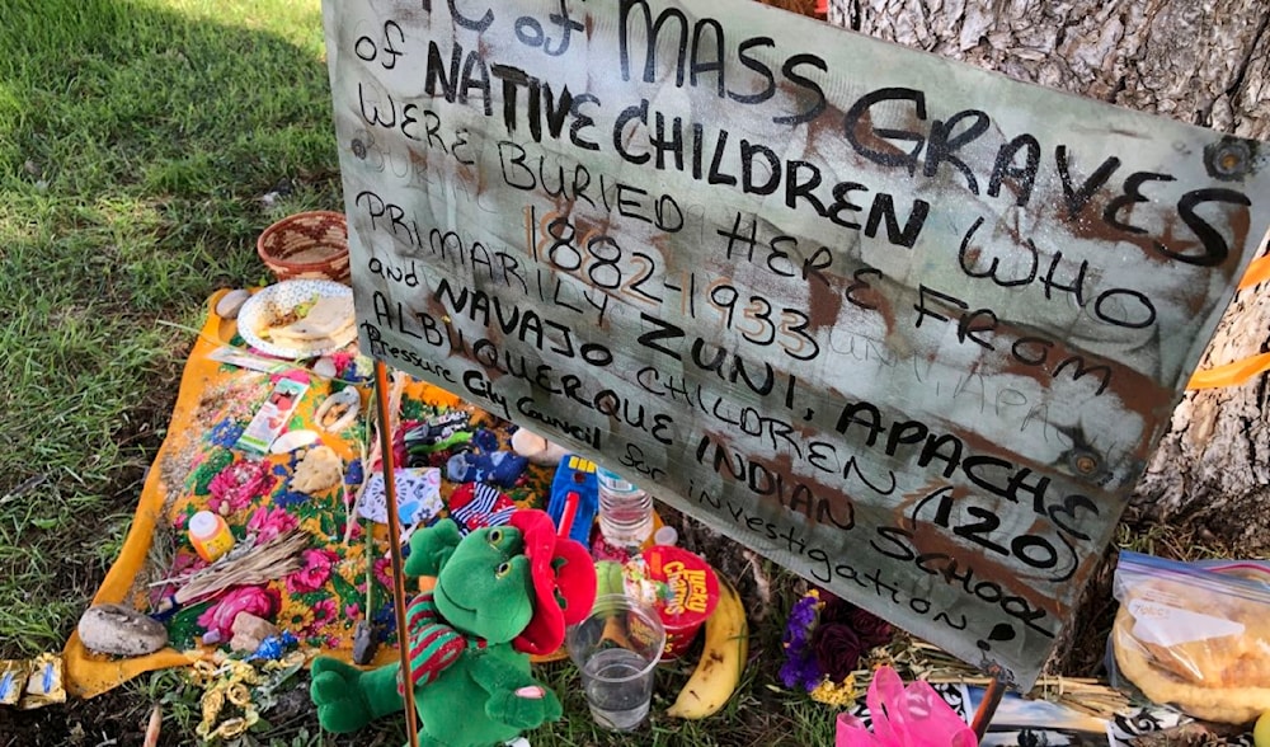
Prompt: How far does the camera sit from the dried grass bundle located at <247, 568>?
A: 3.2 metres
B: 11.4 metres
C: 6.0 metres
D: 1.7 metres
Response: D

Prompt: Estimate how far the red hat on stuffed toy located at <553, 582> lies from the dried grass bundle located at <247, 568> in the physical scene.
A: 1.0 metres
B: 0.5 metres
C: 4.3 metres
D: 2.0 metres
Response: B

Prompt: How much distance separates the camera from the red hat on stuffed toy located at <553, 582>?
A: 1.4 metres
B: 0.8 metres
Response: A

